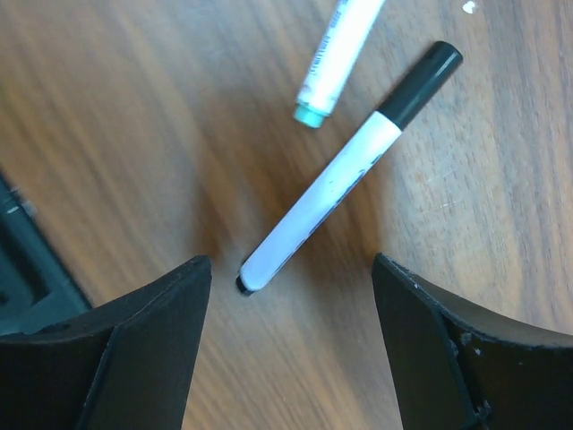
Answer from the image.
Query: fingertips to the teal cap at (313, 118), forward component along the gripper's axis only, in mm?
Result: 30 millimeters
